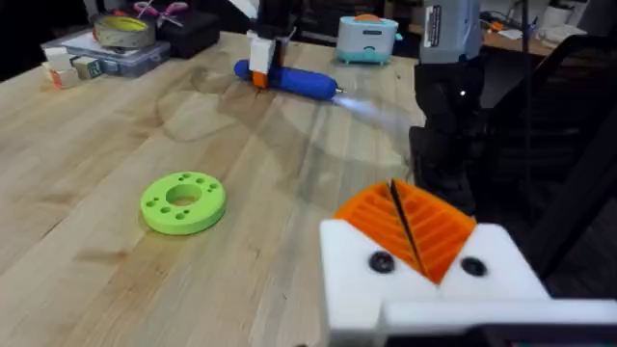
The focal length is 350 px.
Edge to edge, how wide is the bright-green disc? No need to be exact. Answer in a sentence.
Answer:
Width-wise, the bright-green disc comes in at 3 inches.
